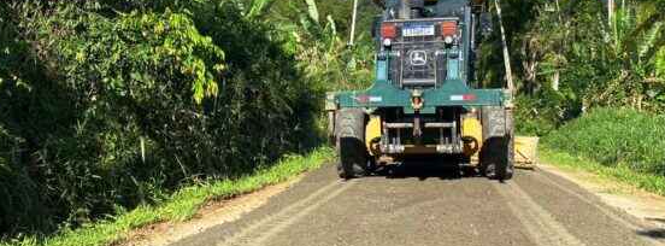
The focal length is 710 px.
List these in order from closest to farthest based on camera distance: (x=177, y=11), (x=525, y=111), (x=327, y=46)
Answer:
(x=177, y=11)
(x=327, y=46)
(x=525, y=111)

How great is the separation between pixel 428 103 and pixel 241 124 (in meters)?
4.22

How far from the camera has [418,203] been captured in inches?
320

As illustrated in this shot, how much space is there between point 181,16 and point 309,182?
3.28 m

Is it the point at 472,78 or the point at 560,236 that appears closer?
the point at 560,236

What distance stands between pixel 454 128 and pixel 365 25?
45.0 metres

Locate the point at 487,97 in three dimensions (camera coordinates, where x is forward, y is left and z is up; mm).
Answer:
(10383, -2249, 377)

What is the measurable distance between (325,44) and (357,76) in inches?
59.5

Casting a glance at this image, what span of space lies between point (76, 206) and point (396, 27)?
19.7 feet

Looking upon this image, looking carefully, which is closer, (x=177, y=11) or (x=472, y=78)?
(x=177, y=11)

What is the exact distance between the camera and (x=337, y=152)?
36.8ft

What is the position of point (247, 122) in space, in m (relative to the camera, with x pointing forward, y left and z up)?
(13.68, 1.63, 0.01)

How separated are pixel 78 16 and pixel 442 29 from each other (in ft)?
18.3

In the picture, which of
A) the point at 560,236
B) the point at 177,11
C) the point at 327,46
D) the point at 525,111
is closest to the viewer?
the point at 560,236

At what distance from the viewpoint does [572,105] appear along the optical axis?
2689 centimetres

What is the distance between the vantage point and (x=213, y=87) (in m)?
9.99

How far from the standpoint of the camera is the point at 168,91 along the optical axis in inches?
398

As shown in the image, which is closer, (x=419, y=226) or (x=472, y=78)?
(x=419, y=226)

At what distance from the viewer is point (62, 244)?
6.22 meters

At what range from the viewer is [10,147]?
21.9 feet

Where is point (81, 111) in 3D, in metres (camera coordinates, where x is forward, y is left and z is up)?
(8.38, 2.97, 0.14)

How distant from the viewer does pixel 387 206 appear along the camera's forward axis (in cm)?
784

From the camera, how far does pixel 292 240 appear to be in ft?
19.4
